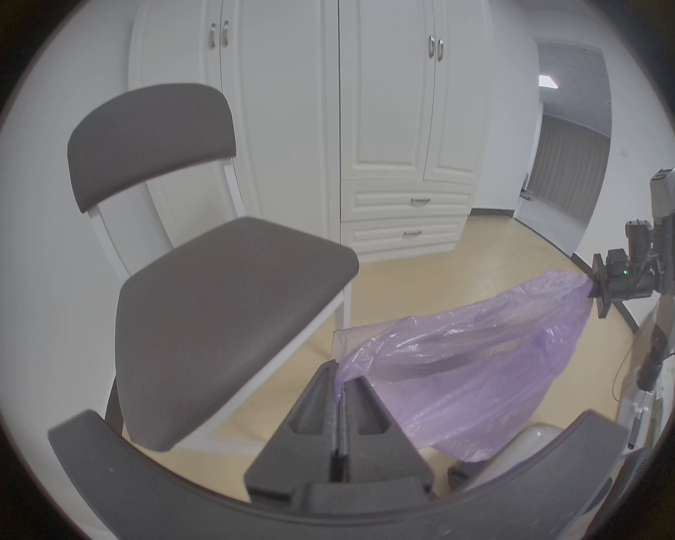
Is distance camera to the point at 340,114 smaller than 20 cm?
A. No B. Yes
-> A
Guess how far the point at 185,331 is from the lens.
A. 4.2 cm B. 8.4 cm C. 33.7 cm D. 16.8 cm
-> D
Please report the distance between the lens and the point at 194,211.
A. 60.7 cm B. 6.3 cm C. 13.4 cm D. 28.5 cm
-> A
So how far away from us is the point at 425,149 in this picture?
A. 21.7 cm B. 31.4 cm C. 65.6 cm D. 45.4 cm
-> C
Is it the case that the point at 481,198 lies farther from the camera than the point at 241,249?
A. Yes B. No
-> A
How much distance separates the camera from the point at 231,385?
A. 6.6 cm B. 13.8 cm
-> B
